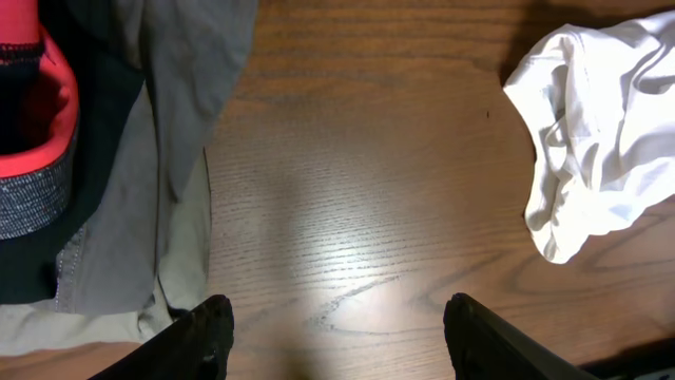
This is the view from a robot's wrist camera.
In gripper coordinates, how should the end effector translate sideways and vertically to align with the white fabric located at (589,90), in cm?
21.1 cm right, 2.2 cm up.
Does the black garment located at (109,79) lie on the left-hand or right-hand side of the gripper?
Left.
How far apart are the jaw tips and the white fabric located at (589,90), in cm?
31.0 cm.
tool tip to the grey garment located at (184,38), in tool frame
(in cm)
9.9 cm left, 6.4 cm up, 16.6 cm forward.
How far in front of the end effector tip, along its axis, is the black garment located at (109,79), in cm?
10.5 cm.
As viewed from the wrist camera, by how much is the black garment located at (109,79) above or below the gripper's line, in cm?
4.8 cm up.
